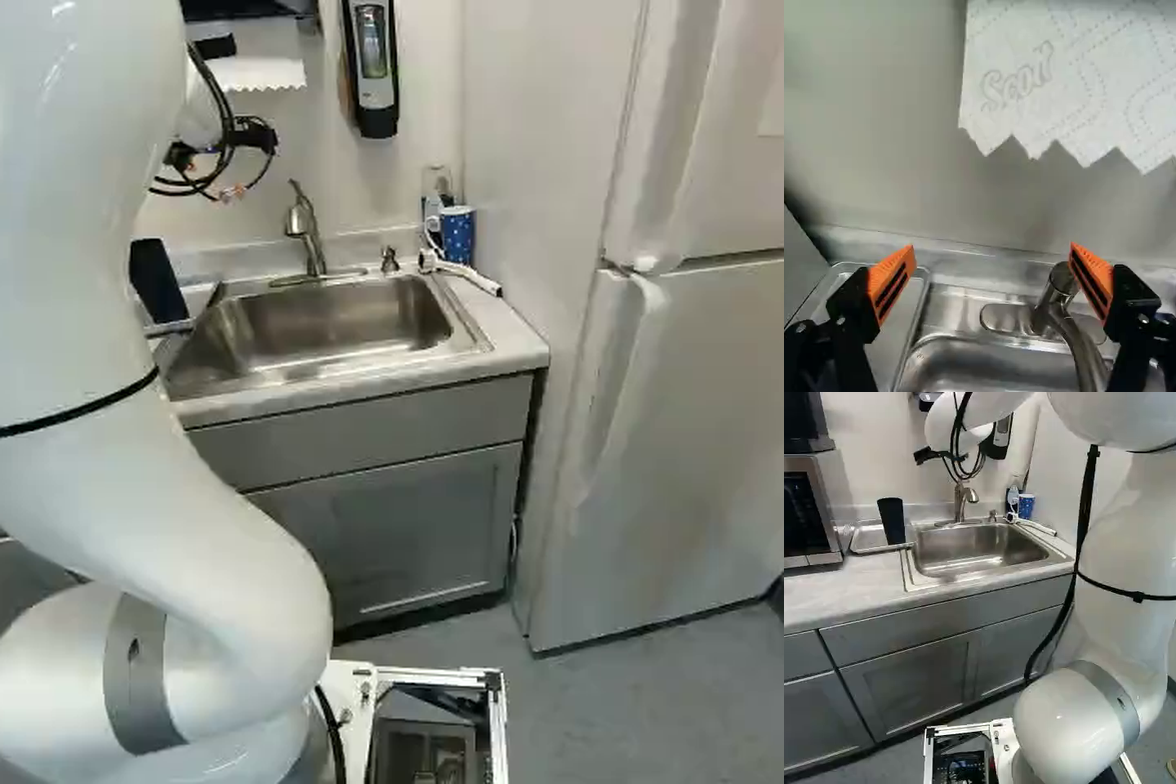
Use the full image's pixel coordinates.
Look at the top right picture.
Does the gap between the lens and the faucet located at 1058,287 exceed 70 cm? no
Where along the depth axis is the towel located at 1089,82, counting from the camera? about 7.3 cm
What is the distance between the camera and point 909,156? about 33.0 cm
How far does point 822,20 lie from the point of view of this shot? about 23.7 cm
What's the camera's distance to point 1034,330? about 36.8 cm
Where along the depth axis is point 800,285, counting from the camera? about 38.0 cm
